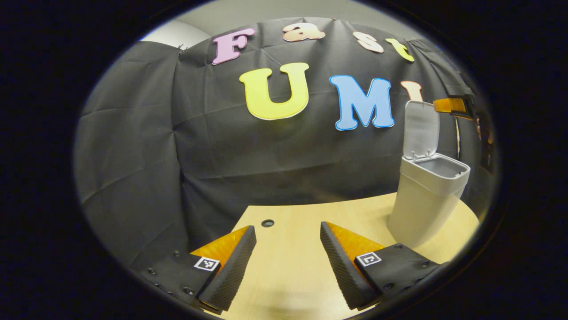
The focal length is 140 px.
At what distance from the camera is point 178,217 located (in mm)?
734

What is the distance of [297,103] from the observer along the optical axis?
2.370ft

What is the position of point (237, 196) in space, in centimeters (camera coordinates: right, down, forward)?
(-31.2, 25.6, 90.8)

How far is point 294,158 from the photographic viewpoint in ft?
2.675

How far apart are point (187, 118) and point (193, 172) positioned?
0.450 m

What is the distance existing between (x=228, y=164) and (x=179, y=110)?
62.5cm

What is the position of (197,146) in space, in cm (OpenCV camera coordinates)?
(-58.7, -12.8, 83.5)

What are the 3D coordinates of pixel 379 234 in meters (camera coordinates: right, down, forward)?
(0.427, 0.357, 0.448)

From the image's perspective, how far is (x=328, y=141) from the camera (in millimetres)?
774

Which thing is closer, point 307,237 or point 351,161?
point 307,237

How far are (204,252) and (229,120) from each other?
2.738 ft

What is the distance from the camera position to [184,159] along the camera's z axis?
34.34 inches

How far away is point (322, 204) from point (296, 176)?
0.251 m

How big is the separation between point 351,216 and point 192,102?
4.164ft

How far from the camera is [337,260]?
0.257 ft

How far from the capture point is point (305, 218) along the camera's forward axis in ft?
2.294

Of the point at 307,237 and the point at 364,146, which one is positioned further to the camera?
the point at 364,146

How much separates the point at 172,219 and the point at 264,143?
0.870 m

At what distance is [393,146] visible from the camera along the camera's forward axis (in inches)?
28.21

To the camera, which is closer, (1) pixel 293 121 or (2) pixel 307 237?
(2) pixel 307 237

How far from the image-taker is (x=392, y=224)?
42.4cm
